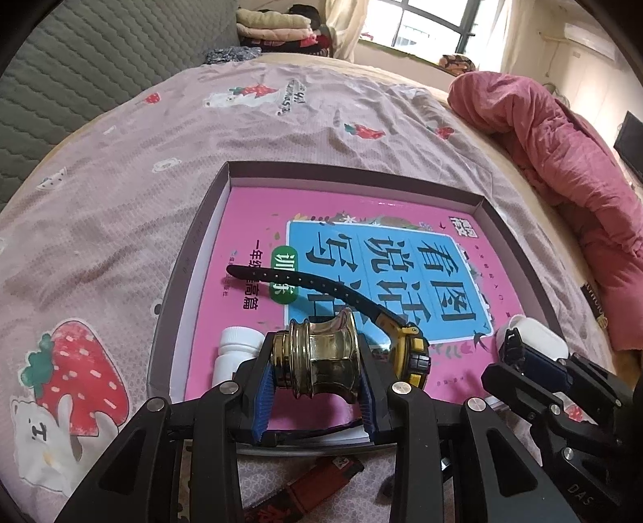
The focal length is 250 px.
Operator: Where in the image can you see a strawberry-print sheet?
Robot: x=140, y=179
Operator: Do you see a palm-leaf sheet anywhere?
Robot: No
